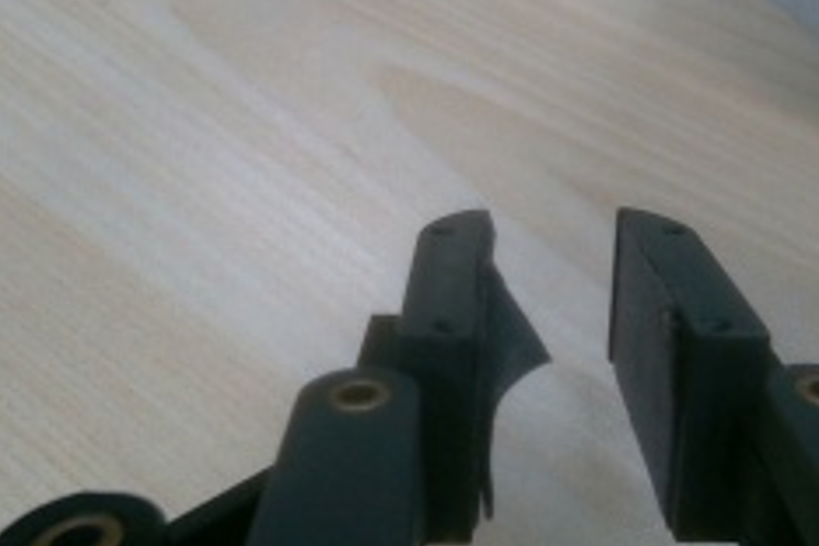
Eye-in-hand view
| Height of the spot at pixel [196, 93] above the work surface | 0.0 cm |
